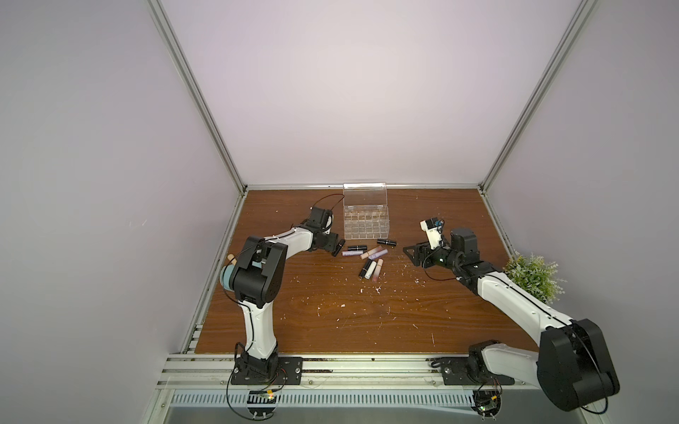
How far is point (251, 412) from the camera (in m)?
0.696
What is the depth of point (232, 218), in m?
1.192
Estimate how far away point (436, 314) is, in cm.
85.8
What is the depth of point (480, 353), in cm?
64.5
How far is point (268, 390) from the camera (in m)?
0.714
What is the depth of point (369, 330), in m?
0.824
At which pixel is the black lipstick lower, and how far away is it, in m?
(367, 261), 0.971 m
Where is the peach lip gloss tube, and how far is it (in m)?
(364, 255), 0.985 m
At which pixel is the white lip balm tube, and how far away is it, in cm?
(371, 266), 95.4 cm
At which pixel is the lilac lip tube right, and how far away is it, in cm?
(382, 252), 99.4 cm
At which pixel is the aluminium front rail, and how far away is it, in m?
(321, 372), 0.760 m
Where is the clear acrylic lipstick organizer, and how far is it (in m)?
(365, 211), 1.093 m
